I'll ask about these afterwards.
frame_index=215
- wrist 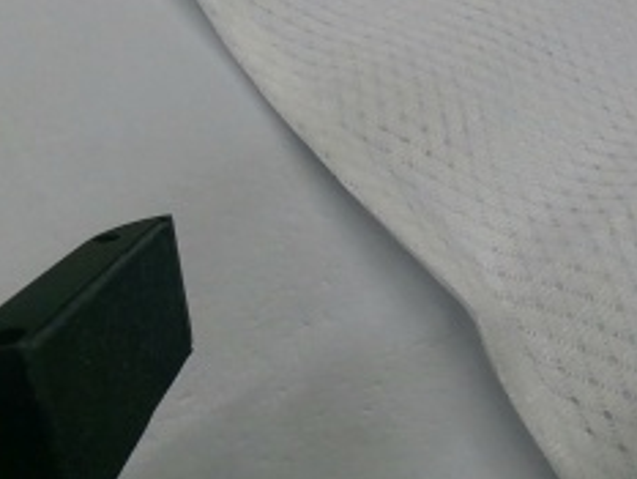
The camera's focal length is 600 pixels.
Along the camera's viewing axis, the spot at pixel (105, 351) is 81 millimetres out.
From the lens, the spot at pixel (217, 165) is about 166 millimetres away.
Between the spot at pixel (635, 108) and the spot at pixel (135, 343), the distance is 159 millimetres.
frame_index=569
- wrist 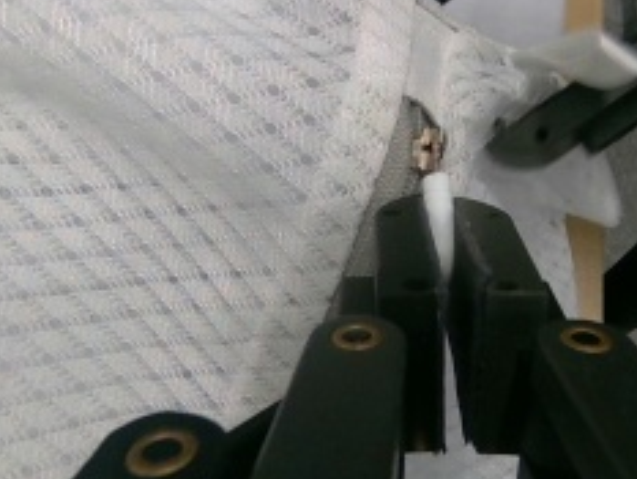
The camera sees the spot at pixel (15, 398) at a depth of 137 millimetres.
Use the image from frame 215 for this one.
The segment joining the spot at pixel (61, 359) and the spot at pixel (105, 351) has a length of 9 millimetres.
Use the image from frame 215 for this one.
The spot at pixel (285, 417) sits 131 millimetres from the camera.
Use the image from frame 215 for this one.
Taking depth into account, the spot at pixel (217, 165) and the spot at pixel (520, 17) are 112 millimetres apart.
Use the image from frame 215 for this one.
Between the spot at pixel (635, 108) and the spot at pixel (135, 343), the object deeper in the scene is the spot at pixel (635, 108).
